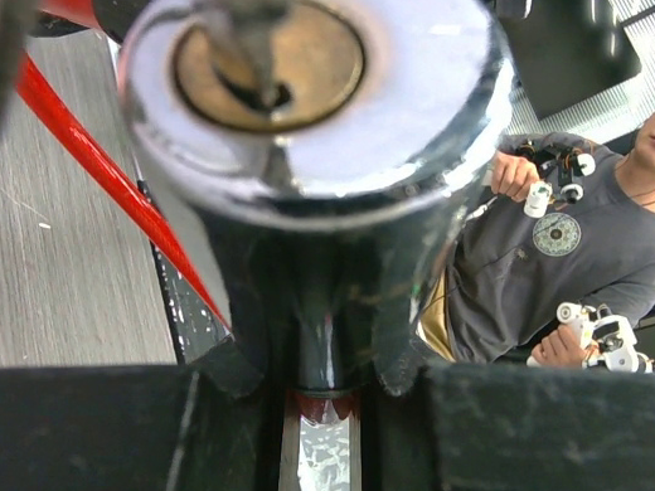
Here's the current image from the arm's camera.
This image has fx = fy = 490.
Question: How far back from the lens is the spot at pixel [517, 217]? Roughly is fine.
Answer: 41 in

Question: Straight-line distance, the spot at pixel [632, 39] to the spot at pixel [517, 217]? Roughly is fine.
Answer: 105 in

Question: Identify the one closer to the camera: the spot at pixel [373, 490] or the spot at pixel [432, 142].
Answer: the spot at pixel [432, 142]

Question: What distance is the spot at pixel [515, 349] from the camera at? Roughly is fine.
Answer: 45 in

